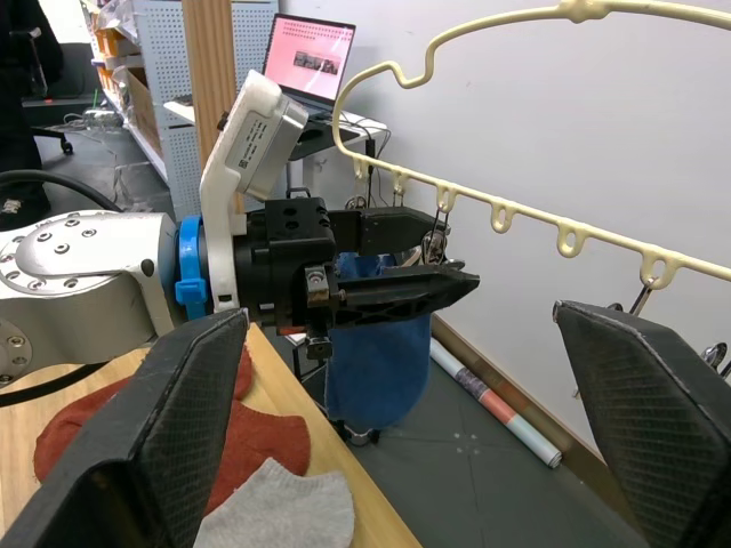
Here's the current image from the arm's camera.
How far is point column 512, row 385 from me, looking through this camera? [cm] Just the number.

119.2

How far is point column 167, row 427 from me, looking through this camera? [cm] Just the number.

6.5

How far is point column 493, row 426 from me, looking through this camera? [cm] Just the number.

119.1

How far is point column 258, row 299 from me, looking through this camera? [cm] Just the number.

19.8

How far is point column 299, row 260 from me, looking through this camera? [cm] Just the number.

19.6

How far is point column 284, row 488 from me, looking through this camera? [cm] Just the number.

33.4

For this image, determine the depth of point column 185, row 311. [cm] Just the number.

20.6

